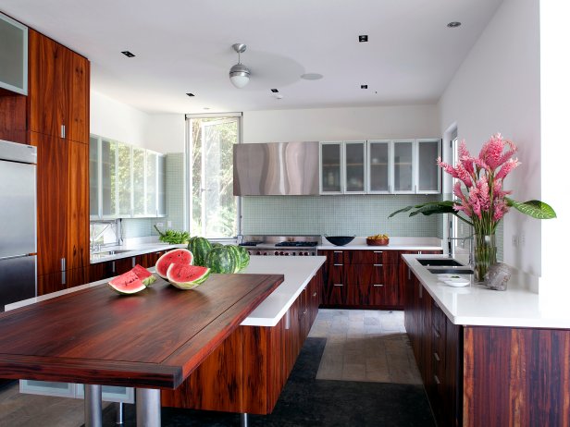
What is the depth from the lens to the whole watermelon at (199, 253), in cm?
279.4
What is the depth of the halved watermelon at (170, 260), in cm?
233.4
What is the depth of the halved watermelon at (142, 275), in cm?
206.1
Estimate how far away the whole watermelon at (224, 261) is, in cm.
268.8
